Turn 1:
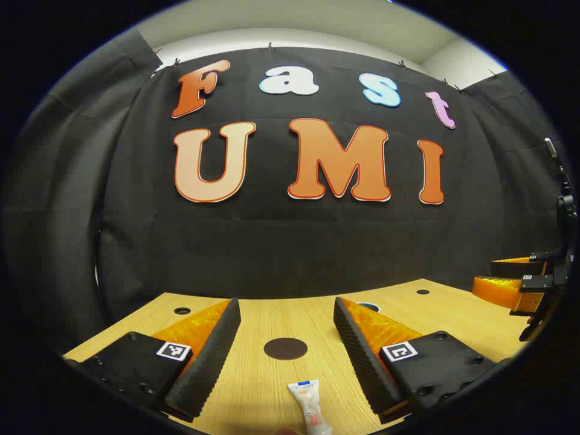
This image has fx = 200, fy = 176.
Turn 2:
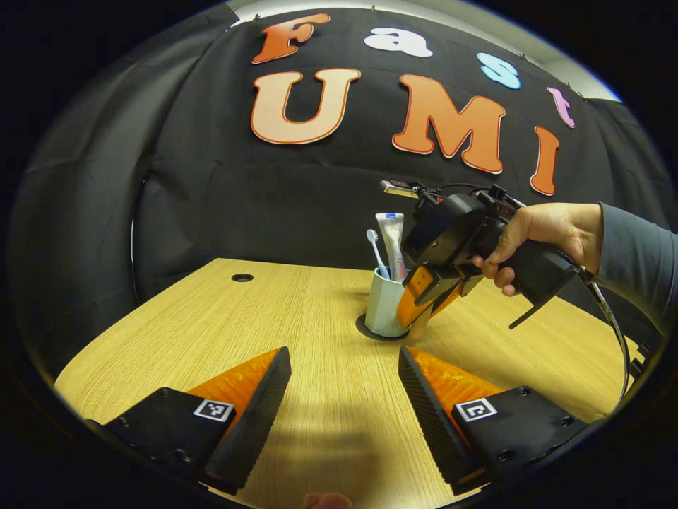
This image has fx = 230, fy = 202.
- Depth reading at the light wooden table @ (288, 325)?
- 39.6 centimetres
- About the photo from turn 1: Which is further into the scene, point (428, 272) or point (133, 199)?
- Point (428, 272)
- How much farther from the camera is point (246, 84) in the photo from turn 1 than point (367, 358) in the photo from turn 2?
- 28.5 centimetres
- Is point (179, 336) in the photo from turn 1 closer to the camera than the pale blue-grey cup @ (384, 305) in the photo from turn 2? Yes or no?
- Yes
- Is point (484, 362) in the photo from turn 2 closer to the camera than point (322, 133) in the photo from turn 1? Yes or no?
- Yes
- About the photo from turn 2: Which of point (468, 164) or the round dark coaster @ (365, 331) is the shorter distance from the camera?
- The round dark coaster @ (365, 331)
